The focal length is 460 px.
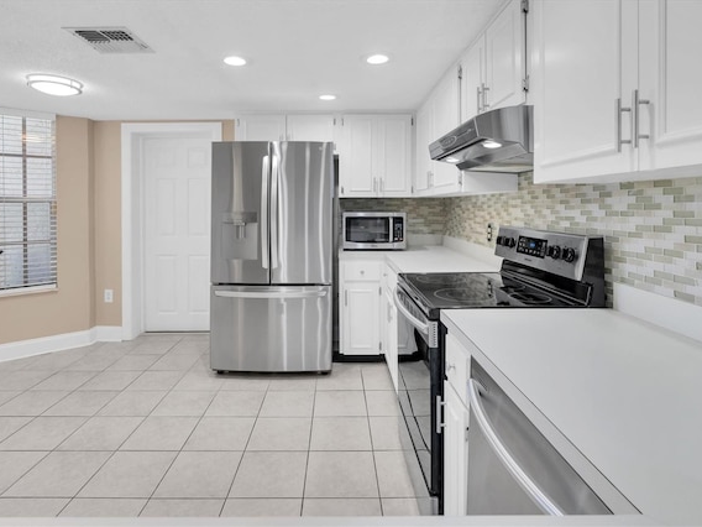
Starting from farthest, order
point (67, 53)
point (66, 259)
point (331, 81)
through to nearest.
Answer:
point (66, 259), point (331, 81), point (67, 53)

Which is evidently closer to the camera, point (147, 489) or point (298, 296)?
point (147, 489)

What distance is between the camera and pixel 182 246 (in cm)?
466

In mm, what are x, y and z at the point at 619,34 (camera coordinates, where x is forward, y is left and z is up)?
(1133, -646, 551)

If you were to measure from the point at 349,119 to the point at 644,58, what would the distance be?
313 centimetres

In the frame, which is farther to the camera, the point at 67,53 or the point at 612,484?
the point at 67,53

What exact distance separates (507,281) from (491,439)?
4.53 ft

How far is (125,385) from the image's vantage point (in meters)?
3.35

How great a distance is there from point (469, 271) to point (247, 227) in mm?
1646

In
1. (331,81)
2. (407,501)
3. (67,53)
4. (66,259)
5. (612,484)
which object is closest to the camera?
(612,484)

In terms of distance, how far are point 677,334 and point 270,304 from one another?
2.60m

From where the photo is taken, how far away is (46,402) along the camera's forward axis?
9.92 feet

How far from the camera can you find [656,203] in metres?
1.50

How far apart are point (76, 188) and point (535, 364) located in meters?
4.40

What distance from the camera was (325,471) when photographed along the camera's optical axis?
223 centimetres

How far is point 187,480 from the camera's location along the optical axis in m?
2.15

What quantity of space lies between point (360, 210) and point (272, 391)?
1.89 m

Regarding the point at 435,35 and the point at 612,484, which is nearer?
the point at 612,484

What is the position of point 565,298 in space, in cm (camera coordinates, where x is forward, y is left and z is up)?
(185, -84, -14)

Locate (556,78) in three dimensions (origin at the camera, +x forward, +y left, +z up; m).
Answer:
(1.46, -0.64, 0.57)

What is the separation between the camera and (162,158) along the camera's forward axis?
181 inches

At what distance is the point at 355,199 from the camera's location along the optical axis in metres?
4.39

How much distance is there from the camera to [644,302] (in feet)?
5.10
